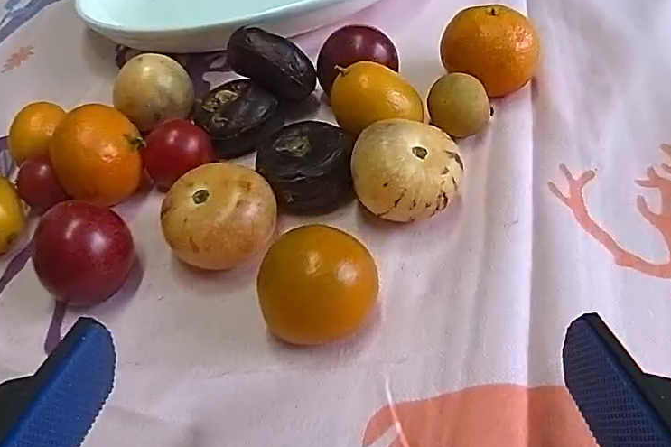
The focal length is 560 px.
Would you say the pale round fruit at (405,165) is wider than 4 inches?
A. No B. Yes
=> A.
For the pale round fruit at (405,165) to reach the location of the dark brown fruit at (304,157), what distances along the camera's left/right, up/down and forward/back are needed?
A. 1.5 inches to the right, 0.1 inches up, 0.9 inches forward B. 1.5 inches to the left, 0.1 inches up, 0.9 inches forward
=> B.
